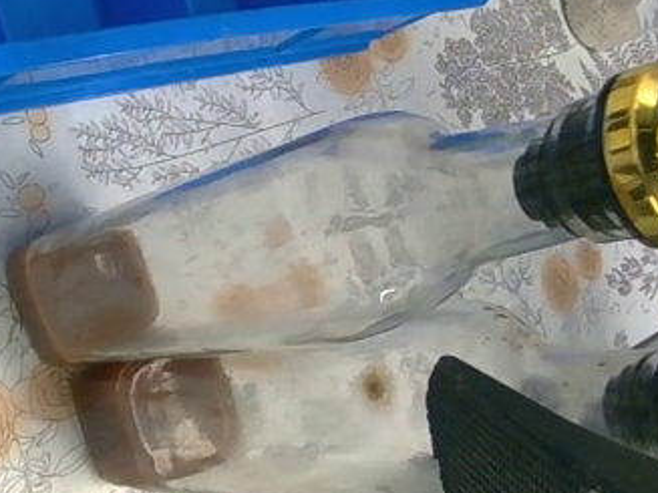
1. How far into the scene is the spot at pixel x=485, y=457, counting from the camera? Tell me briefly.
I'd estimate 12.6 cm.
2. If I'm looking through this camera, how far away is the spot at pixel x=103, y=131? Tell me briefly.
The camera is 38.6 cm from the spot at pixel x=103, y=131.
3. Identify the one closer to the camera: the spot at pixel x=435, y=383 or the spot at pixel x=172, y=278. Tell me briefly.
It looks like the spot at pixel x=435, y=383 is nearer.
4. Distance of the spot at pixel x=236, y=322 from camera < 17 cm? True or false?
False
